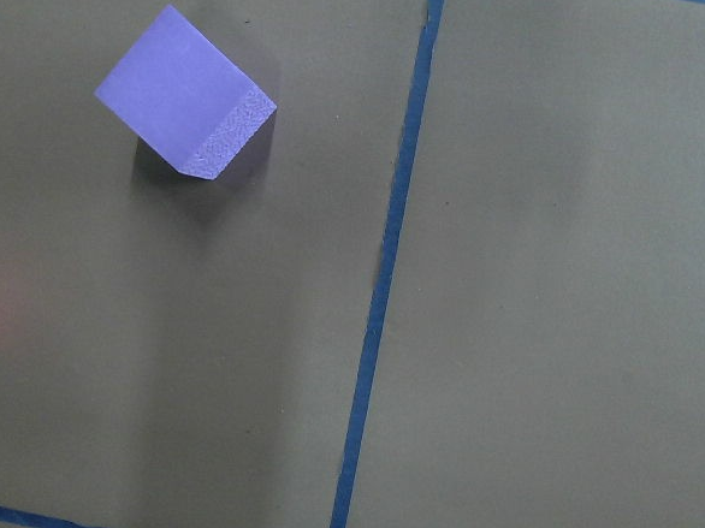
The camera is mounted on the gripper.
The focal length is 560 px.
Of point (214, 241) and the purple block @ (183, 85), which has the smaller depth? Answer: the purple block @ (183, 85)
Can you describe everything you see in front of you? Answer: I'm looking at a plain grey surface with a purple block resting on it toward the upper left. A long strip of blue, tape-like material runs from the top to the bottom of the view, and bits of similar blue show at the lower left and upper right corners. There's also a faint reddish tint at the left edge.
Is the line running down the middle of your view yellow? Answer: No, it's blue.
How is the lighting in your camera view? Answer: Fairly dim, with soft shadows.
